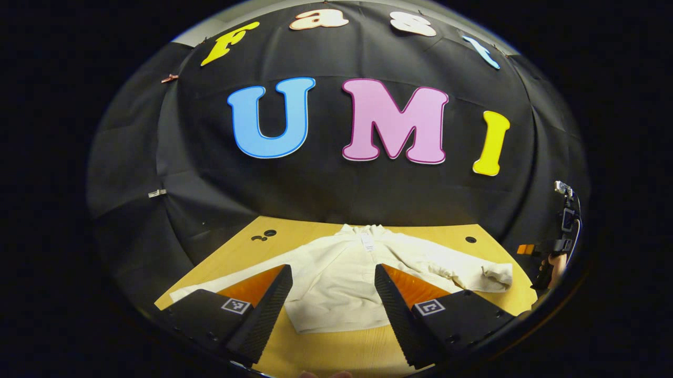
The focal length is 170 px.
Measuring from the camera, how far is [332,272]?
403 millimetres

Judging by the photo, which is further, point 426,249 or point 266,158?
point 266,158

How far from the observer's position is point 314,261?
0.458 meters

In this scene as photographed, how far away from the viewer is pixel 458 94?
0.355 m

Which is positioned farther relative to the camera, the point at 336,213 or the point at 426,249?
the point at 336,213

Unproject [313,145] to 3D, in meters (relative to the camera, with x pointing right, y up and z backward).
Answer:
(-0.075, 0.178, -0.522)

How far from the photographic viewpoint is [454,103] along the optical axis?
378 millimetres

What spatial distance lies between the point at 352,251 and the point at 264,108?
23.90 inches

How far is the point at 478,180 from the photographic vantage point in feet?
1.625

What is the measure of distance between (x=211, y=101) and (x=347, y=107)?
1.887ft

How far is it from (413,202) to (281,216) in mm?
565

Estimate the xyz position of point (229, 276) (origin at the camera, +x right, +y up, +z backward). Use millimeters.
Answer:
(-319, -281, -367)

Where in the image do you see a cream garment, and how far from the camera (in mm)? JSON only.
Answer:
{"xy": [342, 283], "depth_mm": 358}

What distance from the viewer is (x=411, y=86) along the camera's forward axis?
383mm

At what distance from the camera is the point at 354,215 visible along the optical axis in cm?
66.2

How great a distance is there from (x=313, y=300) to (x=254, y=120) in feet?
2.098

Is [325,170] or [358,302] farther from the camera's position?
[325,170]

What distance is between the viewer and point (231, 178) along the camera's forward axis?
0.628 m
